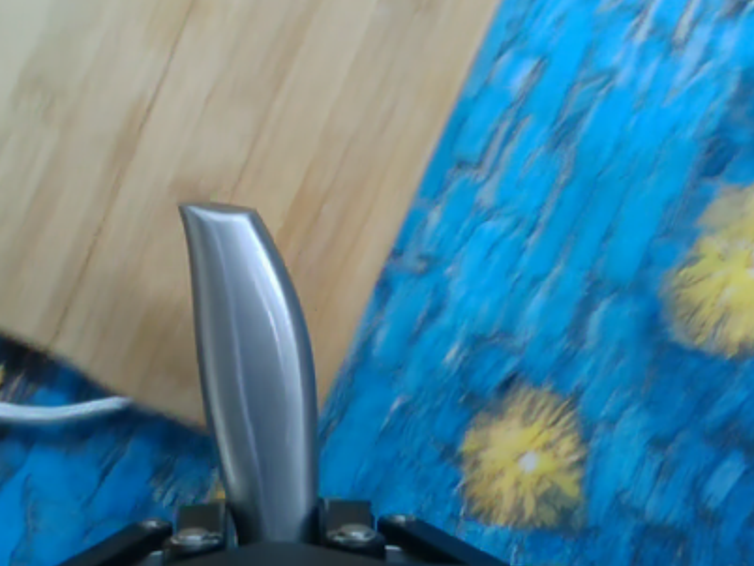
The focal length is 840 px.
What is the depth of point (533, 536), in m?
0.308
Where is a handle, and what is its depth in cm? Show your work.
Position in the image: (250, 319)
Edges: (200, 378), (312, 364)
Size in pixels = sqrt((312 - 200)**2 + (378 - 364)**2) = 113 px
Real size ~ 2.2 cm
Depth = focal length * real size / size in pixels = 840 * 2.2 / 113 = 16.4 cm
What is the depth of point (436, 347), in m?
0.307
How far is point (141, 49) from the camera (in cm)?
28.4
